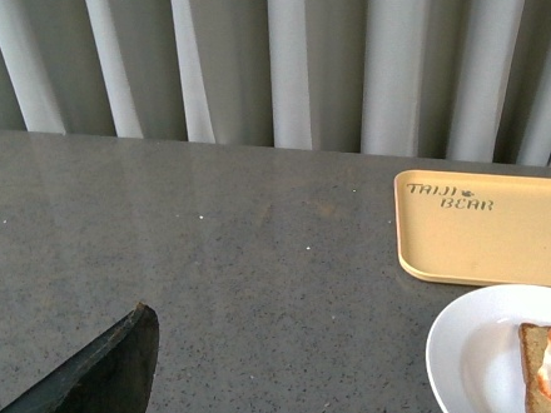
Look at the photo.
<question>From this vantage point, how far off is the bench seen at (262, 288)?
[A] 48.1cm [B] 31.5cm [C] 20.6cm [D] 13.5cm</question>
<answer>[A] 48.1cm</answer>
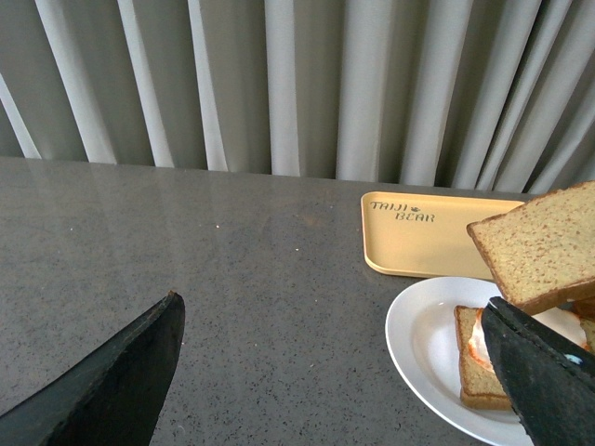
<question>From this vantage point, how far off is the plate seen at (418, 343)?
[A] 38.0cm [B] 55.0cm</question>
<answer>[A] 38.0cm</answer>
